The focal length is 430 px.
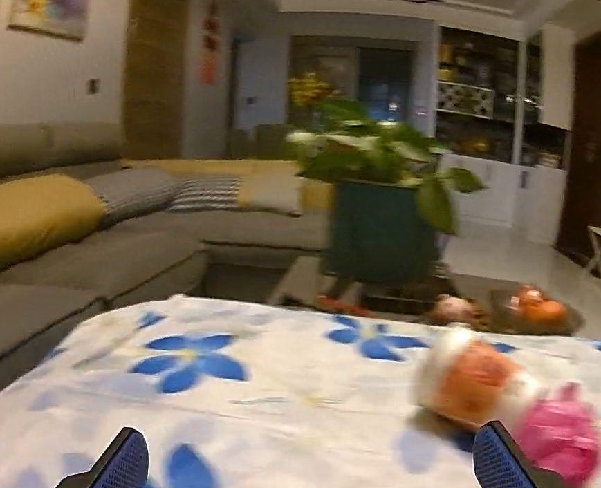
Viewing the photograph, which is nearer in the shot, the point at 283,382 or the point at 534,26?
the point at 283,382

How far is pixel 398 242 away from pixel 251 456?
42.5 centimetres

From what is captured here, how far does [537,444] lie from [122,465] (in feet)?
0.721

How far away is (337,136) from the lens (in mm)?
550

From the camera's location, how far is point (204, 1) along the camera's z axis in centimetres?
348.3

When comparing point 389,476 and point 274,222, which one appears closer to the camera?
point 389,476

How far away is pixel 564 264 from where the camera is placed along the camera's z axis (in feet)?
10.332

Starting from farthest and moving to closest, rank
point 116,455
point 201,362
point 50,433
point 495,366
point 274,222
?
point 274,222 → point 201,362 → point 495,366 → point 50,433 → point 116,455

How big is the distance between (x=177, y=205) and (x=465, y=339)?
199.2 centimetres

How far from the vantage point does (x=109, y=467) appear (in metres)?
0.080

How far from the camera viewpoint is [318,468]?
0.704 feet

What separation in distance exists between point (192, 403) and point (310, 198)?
6.233 ft

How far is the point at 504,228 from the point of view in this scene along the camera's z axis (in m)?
4.566

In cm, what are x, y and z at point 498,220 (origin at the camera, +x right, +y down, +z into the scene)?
(232.3, -35.0, 459.9)

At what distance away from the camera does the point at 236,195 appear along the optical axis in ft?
6.804

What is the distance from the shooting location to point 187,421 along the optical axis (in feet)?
0.782

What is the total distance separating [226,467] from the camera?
0.671ft

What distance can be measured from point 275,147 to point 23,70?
1745 mm

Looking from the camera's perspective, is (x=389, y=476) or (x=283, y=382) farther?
(x=283, y=382)

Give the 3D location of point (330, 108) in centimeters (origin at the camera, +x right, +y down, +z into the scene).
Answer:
(4.1, -19.5, 57.9)

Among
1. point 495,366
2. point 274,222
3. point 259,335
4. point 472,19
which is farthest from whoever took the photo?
point 472,19

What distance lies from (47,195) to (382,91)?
426.2 cm

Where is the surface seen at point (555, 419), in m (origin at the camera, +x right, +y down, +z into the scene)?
(0.151, 0.097, 0.199)
